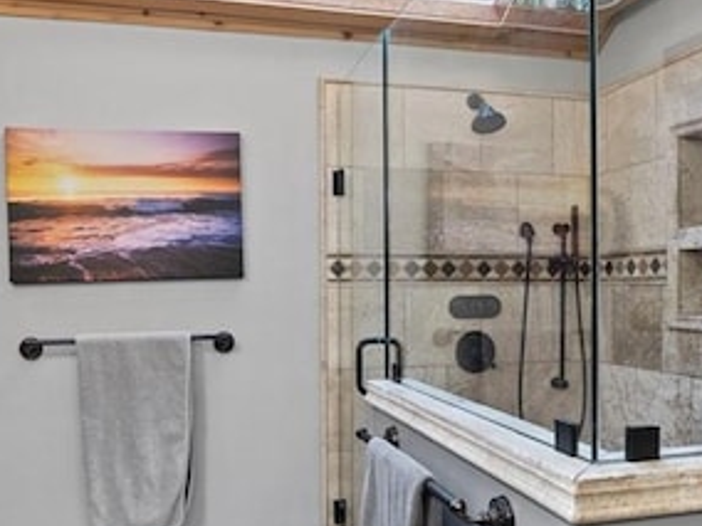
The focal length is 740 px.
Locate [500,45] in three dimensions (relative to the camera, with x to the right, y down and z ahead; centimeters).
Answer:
(49, -70, 243)

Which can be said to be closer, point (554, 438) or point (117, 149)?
point (554, 438)

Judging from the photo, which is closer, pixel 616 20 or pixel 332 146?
pixel 616 20

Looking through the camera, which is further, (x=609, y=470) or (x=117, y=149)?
(x=117, y=149)

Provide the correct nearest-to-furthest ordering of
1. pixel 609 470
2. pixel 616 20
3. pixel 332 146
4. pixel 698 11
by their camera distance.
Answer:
pixel 609 470
pixel 616 20
pixel 698 11
pixel 332 146

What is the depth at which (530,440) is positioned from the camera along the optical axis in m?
1.27

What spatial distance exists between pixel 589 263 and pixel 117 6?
1.79 m

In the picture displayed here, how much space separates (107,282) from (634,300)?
1702 mm

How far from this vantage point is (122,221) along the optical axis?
2.55m

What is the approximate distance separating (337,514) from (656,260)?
1418 millimetres

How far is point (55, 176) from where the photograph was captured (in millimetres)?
2503

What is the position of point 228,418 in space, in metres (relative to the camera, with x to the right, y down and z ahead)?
(-0.43, 0.56, 2.63)

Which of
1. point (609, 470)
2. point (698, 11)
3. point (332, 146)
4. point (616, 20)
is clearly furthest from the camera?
point (332, 146)

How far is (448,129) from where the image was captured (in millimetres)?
2510

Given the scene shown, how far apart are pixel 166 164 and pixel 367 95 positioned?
740 mm

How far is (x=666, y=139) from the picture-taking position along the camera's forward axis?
228 centimetres

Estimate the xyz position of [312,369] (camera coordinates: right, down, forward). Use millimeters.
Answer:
(-136, 393, 2704)

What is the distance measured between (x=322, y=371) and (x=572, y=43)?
1.44m

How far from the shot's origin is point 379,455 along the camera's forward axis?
1.73 m

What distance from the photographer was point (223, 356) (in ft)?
8.64

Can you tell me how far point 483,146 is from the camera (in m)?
2.49

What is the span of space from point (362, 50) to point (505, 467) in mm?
1913

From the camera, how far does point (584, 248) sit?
1.77 metres
